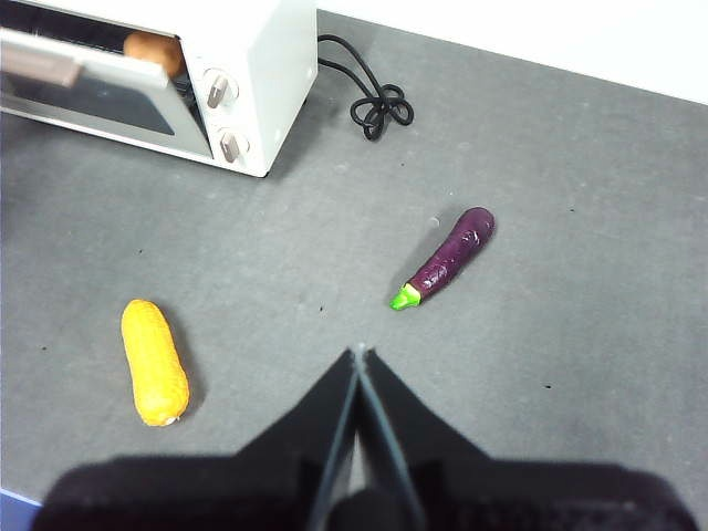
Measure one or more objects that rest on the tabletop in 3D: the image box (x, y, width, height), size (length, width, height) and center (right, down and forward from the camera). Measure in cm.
purple eggplant: [391, 207, 103, 103], [15.4, 3.9, 4.1], [10.3, -0.1, 55.4] cm

